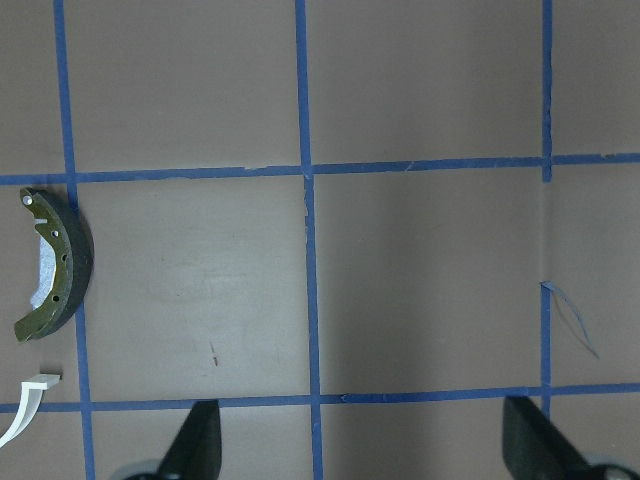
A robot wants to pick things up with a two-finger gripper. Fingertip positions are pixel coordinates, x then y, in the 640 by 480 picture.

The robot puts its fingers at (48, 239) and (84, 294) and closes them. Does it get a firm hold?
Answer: No

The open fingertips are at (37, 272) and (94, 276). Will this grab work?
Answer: Yes

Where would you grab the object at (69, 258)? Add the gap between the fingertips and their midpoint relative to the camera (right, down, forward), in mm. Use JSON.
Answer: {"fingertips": [[34, 264], [98, 270]], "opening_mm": 66, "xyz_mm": [-260, 26, 471]}

